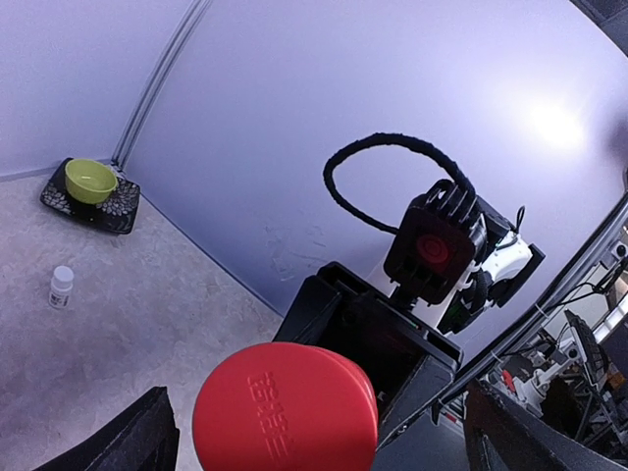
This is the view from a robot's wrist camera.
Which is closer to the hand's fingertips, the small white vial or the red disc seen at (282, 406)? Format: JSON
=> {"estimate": "red disc"}
